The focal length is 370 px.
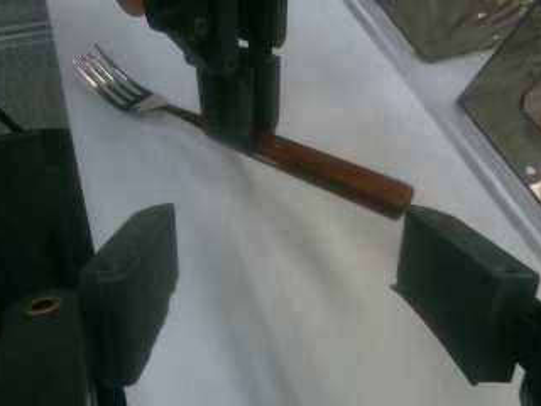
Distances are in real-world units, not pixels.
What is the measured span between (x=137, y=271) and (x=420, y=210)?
7.0 cm

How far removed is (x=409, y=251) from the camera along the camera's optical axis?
0.096 meters

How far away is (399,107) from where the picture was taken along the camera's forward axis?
0.249 meters

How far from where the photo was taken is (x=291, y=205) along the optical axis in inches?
7.87

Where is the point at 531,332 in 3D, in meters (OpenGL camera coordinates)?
(0.047, -0.023, -0.067)

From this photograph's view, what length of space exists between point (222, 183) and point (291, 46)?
12.5cm

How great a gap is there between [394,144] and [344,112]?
0.038m

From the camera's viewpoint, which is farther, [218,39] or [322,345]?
[322,345]

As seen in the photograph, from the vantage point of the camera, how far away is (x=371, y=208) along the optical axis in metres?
0.157

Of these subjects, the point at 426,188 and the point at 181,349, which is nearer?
the point at 181,349

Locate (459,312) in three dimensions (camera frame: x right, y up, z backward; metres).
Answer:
(0.040, -0.023, -0.079)

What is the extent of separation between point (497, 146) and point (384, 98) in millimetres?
76

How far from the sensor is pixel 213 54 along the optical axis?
13.2 cm

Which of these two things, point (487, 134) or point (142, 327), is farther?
point (487, 134)

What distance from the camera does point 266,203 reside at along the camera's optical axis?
198 millimetres

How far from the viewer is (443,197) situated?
219mm

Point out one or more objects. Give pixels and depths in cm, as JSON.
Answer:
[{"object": "fork handle", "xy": [337, 178], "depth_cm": 15.7}]

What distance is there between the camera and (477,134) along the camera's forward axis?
9.77 inches
